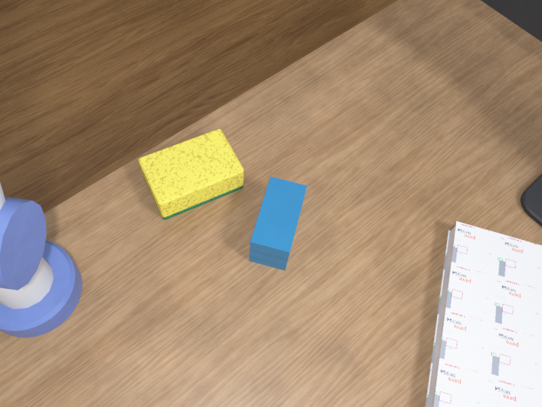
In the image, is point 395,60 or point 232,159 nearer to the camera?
point 232,159

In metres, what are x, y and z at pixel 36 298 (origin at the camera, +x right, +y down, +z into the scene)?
(-0.226, 0.091, 0.479)

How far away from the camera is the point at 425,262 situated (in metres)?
0.572

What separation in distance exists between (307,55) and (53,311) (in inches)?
18.73

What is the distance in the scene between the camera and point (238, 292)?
541mm

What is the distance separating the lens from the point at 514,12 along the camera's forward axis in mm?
560

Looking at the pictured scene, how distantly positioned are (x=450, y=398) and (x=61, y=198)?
1.141m

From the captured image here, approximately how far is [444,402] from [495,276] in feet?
0.498

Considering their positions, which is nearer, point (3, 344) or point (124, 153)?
point (3, 344)

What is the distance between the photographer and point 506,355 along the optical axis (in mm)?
501

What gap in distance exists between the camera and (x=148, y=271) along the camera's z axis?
54.5 cm

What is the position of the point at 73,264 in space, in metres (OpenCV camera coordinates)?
(-0.205, 0.063, 0.513)

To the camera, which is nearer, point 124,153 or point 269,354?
point 269,354

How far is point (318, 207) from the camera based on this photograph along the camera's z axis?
23.54 inches

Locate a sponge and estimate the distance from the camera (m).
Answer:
(192, 173), 0.562 m

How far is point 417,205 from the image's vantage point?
60.8cm

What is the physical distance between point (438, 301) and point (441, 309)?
0.013m

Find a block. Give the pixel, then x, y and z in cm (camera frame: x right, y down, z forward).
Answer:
(276, 223), at (0.6, 2.1, 52.4)

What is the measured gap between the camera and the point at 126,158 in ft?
4.594
